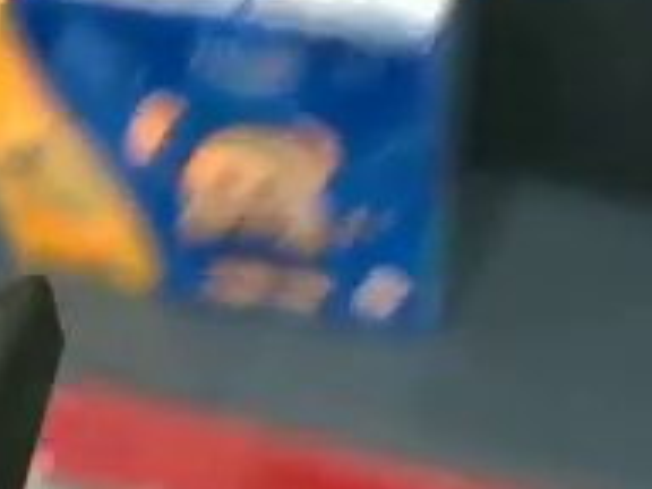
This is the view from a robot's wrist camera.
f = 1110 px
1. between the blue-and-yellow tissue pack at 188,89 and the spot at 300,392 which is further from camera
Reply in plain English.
Seen from the camera, of the blue-and-yellow tissue pack at 188,89 and the spot at 300,392 the further one is the spot at 300,392.
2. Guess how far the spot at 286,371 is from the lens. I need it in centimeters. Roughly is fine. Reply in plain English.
Relative to the camera, the spot at 286,371 sits at a depth of 39 centimeters.
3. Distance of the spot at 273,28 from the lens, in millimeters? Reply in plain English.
The spot at 273,28 is at a depth of 302 millimeters.
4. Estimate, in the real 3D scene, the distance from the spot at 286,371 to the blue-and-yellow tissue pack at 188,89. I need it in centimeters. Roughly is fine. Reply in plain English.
The estimated distance from the blue-and-yellow tissue pack at 188,89 to the spot at 286,371 is 11 centimeters.
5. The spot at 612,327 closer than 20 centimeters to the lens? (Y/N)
N
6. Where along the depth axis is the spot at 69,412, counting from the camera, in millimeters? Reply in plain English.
The camera sees the spot at 69,412 at a depth of 401 millimeters.
